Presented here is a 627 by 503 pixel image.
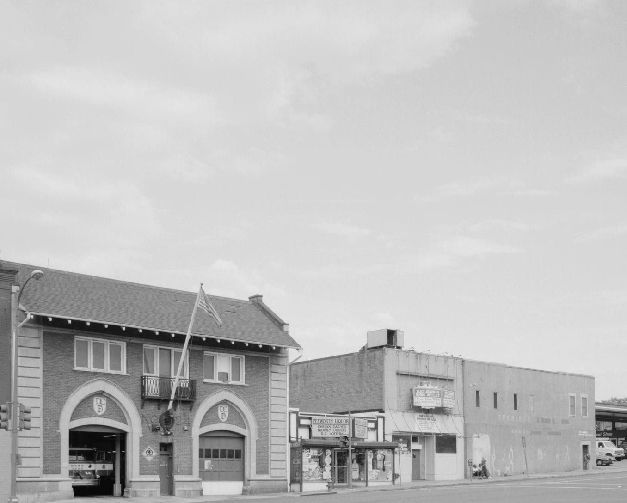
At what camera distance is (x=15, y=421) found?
38.1 m

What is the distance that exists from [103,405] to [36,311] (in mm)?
5379

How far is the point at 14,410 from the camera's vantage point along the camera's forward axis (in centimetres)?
3917

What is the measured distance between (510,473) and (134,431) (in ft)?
122

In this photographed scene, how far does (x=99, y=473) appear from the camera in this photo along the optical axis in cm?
4769

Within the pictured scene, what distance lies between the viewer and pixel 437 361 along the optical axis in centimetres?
7298

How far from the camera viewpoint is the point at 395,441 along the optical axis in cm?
6714

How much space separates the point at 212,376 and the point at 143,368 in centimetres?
399

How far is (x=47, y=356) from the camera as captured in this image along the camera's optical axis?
151 feet

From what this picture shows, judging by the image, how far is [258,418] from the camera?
5360 centimetres

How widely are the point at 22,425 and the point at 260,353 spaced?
17.7 metres

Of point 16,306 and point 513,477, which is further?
point 513,477

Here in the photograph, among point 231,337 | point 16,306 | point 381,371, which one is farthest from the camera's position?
point 381,371

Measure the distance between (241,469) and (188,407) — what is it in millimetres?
4647

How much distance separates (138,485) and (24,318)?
869cm

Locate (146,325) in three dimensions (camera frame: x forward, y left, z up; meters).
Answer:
(49.46, 7.43, -3.32)

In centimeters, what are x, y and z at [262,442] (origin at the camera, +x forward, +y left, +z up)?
(5365, 247, -941)

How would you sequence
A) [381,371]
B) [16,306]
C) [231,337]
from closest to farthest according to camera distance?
[16,306] → [231,337] → [381,371]

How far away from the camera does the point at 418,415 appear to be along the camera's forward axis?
70342mm

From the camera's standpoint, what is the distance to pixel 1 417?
1504 inches

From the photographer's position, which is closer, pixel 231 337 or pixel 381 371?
pixel 231 337

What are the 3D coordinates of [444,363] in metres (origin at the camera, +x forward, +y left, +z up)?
(73.49, -8.94, -7.65)
